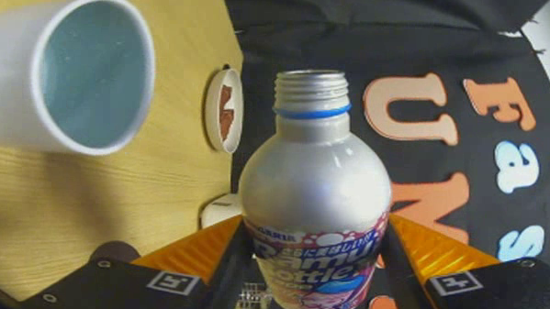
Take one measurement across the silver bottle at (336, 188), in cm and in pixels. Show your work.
Real size ≈ 6.0 cm
Edge pixels: (241, 205), (389, 180)
Size in the image = √((389 − 241)² + (205 − 180)²) = 150 px
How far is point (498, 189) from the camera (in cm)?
80.1
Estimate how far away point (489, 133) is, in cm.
87.2
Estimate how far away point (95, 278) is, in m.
0.063
